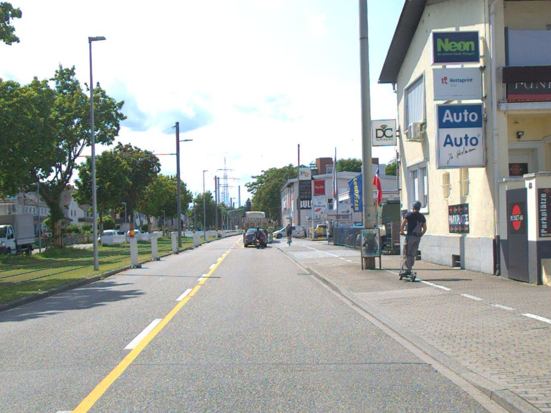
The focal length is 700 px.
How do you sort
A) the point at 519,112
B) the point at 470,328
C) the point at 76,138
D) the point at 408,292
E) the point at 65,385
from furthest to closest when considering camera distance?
the point at 76,138
the point at 519,112
the point at 408,292
the point at 470,328
the point at 65,385

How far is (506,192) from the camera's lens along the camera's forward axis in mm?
16941

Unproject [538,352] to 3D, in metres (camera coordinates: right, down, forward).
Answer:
(2.95, 1.57, 7.83)

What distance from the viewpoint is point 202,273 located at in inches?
915

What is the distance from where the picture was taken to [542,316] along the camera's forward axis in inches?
410

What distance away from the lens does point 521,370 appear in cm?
702

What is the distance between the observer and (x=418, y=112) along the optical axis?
25.7 metres

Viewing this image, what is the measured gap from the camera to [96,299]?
15.7 m

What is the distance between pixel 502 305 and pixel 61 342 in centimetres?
738

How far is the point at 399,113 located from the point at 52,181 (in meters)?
34.8

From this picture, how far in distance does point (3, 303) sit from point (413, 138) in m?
15.0

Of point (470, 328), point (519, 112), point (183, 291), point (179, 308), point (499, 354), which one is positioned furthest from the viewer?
point (519, 112)

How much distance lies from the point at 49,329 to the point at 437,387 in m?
6.58

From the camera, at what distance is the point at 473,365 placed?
7408 mm

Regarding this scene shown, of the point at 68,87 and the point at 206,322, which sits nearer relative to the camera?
the point at 206,322

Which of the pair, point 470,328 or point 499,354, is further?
point 470,328

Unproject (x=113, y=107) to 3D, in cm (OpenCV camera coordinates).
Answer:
(-1313, -764, 5666)

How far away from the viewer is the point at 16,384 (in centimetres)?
666

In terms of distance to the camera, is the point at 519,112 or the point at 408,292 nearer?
the point at 408,292

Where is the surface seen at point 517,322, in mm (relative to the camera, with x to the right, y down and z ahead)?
(3460, 1593, 10000)

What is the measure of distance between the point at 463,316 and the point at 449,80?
8.89 meters

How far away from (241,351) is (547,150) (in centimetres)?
1348

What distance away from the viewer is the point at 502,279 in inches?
641
